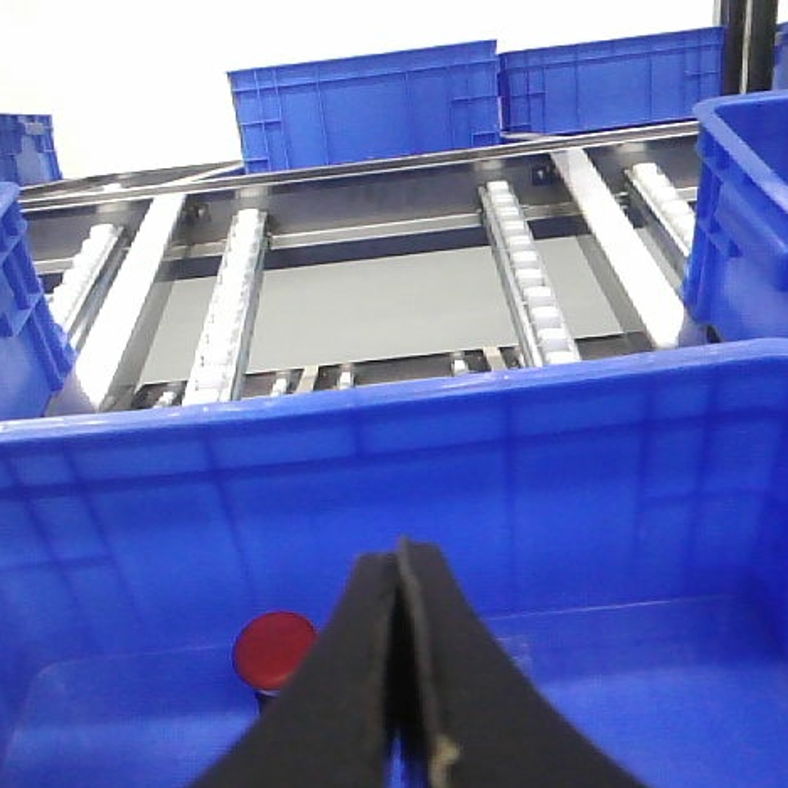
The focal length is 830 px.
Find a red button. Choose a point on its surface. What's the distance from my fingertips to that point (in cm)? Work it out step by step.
Where the fingertips would meet: at (403, 612), depth ≈ 11.7 cm
Red button: at (276, 640), depth ≈ 37.7 cm
Ahead = object depth - fingertip depth = 37.7 - 11.7 = 26.0 cm
Right of the fingertips ≈ -5.0 cm
Down from the fingertips ≈ 8.4 cm
Straight-line distance = √(ahead² + right² + down²) = √(26.0² + (-5.0)² + 8.4²) = 27.8 cm
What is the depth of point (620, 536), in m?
0.43
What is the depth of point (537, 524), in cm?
42.0
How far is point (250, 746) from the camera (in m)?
0.07
